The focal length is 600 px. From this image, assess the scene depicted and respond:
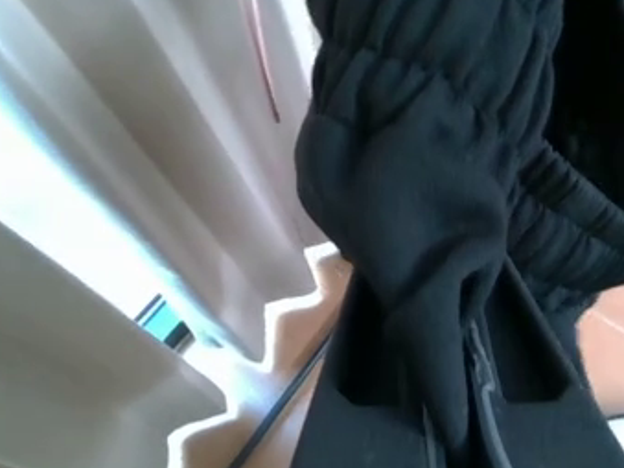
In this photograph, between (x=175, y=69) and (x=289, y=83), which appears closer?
(x=175, y=69)

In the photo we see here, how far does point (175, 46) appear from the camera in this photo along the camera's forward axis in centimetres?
78.7

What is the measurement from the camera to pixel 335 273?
1.434m

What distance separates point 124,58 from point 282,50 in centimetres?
25.1

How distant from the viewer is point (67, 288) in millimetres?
860

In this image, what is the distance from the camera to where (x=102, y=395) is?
1.084 meters

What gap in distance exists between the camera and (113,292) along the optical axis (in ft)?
3.135

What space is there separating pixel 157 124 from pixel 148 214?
127mm

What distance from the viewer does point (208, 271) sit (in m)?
1.090

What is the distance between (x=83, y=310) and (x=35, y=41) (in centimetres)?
38.8

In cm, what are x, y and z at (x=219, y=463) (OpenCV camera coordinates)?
(-19.1, 48.5, 128.4)

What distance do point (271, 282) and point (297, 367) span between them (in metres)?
0.204

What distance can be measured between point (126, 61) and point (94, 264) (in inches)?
11.70

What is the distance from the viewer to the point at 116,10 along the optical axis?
69.3 cm

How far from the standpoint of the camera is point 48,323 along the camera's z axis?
0.887 m

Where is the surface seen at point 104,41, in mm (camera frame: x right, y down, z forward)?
(-240, -226, 739)

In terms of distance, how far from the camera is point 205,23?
84.0cm

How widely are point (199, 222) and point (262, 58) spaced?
1.035ft

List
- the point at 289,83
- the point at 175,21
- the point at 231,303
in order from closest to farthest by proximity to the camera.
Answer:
the point at 175,21
the point at 289,83
the point at 231,303

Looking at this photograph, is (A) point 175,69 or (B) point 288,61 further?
(B) point 288,61

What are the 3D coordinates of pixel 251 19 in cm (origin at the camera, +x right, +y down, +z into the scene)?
(-8.2, -30.2, 86.4)

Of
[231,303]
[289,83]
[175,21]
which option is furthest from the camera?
[231,303]
